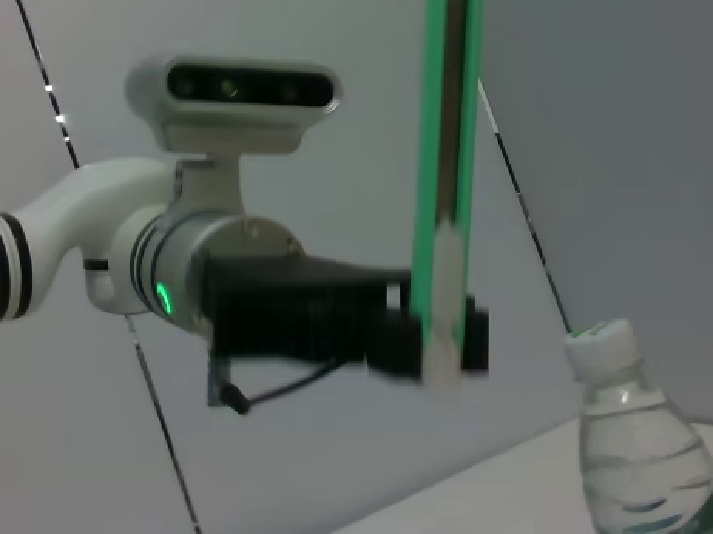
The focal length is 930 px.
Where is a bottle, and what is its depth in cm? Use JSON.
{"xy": [647, 465], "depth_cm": 40.9}
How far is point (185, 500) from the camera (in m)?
0.83
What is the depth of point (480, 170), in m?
0.95
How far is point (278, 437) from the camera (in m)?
0.86
